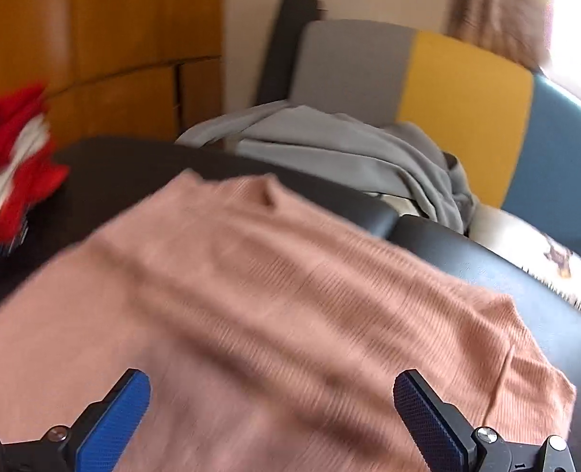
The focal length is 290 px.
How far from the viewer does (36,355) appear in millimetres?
154

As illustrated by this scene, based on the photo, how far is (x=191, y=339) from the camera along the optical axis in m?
0.185

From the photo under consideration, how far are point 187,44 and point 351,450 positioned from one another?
1374 millimetres

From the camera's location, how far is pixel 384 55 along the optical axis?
73.9 cm

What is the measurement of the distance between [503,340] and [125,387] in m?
0.245

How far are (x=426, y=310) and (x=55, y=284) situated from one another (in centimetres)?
32.7

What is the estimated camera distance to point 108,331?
184 millimetres

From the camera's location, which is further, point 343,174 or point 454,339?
point 343,174

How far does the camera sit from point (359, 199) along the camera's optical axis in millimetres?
399

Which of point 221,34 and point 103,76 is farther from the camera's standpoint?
point 221,34

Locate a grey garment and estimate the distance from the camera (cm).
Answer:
(343, 151), 66.7 cm

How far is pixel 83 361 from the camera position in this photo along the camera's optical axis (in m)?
0.160

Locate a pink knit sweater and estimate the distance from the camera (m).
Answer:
[271,312], 0.194 m

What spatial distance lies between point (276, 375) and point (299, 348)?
2.3cm

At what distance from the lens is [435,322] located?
0.626 feet

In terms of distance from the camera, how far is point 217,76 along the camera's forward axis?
124.3 centimetres

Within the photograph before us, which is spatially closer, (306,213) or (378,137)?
(306,213)

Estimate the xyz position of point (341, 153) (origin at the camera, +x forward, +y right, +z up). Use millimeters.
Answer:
(652, 118, 191)

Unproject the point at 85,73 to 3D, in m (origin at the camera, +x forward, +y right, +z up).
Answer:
(0.680, -0.645, 0.575)
